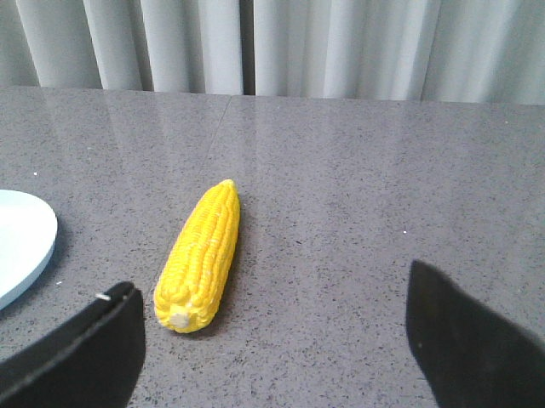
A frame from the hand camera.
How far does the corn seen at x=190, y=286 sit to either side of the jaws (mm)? 60 left
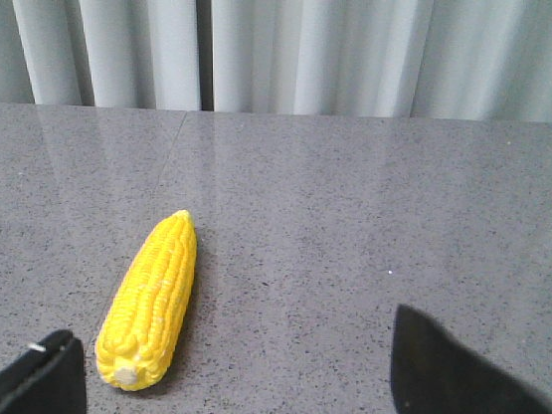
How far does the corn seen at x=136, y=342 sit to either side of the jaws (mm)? 60 left
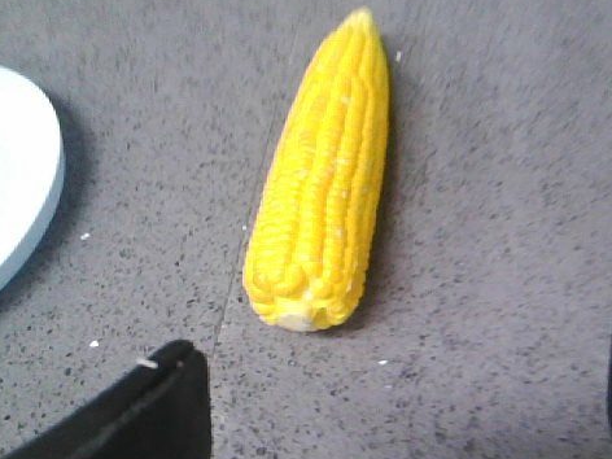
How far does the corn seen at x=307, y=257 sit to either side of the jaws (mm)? 38 left
